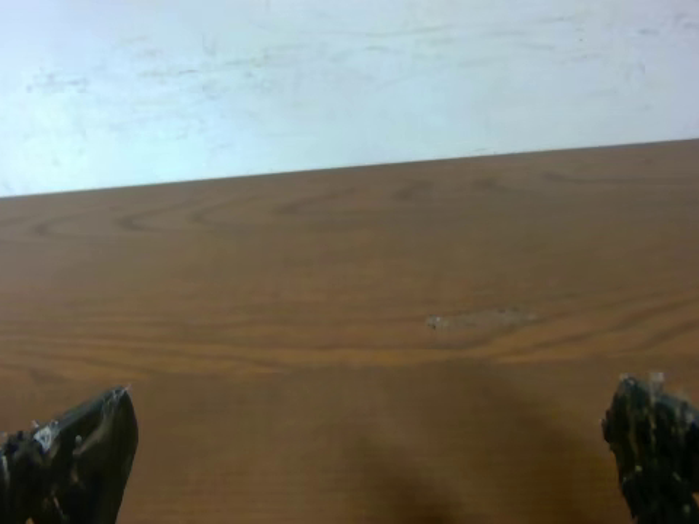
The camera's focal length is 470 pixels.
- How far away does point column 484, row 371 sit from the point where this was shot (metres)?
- Around 0.311 m.
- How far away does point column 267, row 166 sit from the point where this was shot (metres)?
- Around 0.602 m.
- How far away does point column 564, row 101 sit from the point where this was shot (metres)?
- Around 0.548 m.
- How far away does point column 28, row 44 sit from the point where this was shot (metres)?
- Around 0.544 m.
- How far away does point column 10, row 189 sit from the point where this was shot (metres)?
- Around 0.655 m.
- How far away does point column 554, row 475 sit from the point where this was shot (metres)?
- Around 0.248 m.
